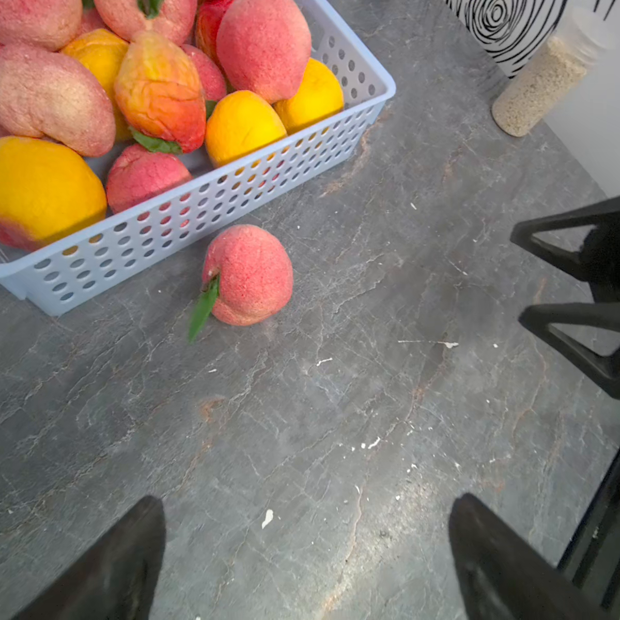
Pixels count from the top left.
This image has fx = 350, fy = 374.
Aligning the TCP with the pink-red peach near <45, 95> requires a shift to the left.
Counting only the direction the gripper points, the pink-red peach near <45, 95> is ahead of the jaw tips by 167 mm.
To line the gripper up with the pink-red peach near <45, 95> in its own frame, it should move 148 mm left and 102 mm up.
